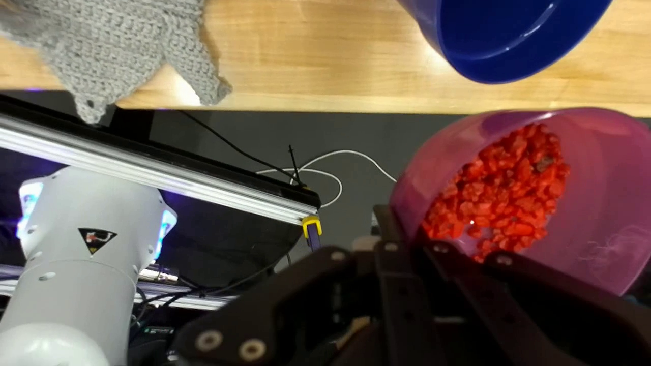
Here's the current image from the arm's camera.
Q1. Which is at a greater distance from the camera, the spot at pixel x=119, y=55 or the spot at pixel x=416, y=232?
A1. the spot at pixel x=119, y=55

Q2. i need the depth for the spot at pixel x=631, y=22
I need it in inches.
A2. 15 inches

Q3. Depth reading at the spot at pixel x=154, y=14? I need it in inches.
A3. 10 inches

